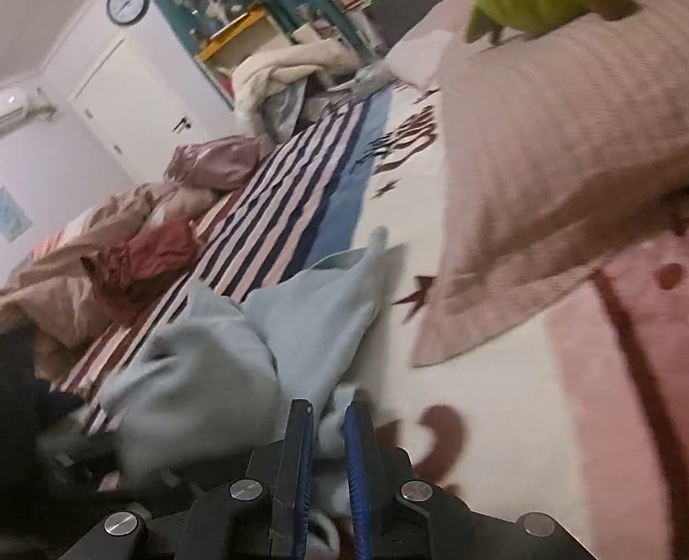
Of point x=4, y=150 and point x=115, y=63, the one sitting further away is point x=115, y=63.
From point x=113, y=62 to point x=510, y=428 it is 396.2 cm.
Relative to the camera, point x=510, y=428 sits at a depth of 15.5 cm.
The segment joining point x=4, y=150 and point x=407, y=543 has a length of 373.0 cm.
